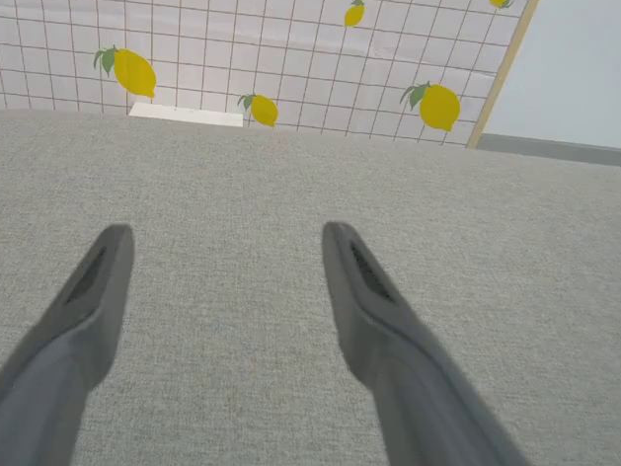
<question>Is the point at (234,279) or is the point at (123,118) the farther one from the camera?
A) the point at (123,118)
B) the point at (234,279)</question>
<answer>A)</answer>
<question>Is the point at (301,377) or is the point at (555,267) the farther one from the camera?
A) the point at (301,377)
B) the point at (555,267)</question>
<answer>B)</answer>
<question>Is the point at (171,262) or is the point at (412,55) the farther one from the camera?
A) the point at (412,55)
B) the point at (171,262)</question>
<answer>A)</answer>
<question>Determine whether the point at (237,47) is located at a distance greater than 150 cm from the camera.
A) Yes
B) No</question>
<answer>B)</answer>
<question>Roughly how far is the point at (234,279) from the point at (412,55) in the actual scene?
A) 77 cm
B) 314 cm
C) 155 cm</question>
<answer>A)</answer>
<question>Find the distance between the point at (301,377) and the point at (123,118).
A) 31 cm
B) 21 cm</question>
<answer>A)</answer>
